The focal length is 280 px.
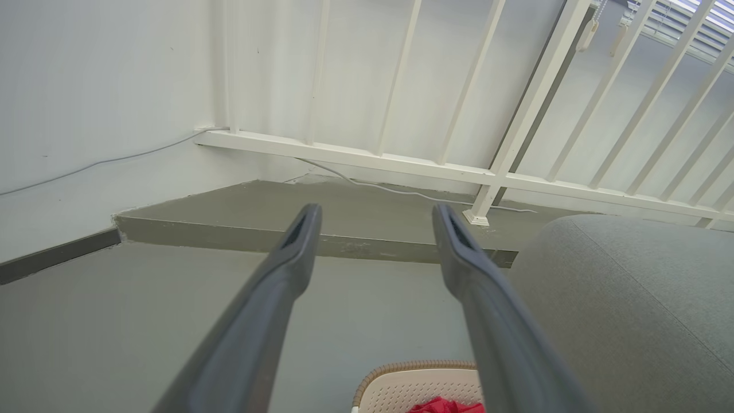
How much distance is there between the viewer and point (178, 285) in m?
0.60

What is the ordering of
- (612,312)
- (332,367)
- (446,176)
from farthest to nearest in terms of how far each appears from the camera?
(446,176) → (332,367) → (612,312)

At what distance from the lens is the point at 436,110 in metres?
0.98

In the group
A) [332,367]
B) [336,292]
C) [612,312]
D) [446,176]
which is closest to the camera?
[612,312]

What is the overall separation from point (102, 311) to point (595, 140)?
141.8 cm

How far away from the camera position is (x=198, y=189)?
0.76 metres

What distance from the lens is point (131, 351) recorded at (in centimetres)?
46.6

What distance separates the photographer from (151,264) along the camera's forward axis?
24.56 inches

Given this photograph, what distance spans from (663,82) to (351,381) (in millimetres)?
1134

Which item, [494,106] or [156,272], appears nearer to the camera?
[156,272]

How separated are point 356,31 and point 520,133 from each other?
1.848 ft

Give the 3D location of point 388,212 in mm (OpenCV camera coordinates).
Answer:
(70, 46, 875)

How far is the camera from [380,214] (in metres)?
0.86

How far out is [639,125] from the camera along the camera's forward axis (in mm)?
822

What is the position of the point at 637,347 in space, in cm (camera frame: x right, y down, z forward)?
(39.4, 21.7, 37.9)

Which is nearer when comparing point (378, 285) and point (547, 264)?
point (547, 264)

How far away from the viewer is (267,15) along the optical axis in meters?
0.66

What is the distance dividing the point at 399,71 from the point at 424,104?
0.33m

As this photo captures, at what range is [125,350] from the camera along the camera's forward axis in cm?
46.6

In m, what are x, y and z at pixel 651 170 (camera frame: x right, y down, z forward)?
(0.974, -0.095, 0.905)

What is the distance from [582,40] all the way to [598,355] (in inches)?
30.04

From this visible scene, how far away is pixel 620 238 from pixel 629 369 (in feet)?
0.73

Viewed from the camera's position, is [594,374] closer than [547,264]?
Yes
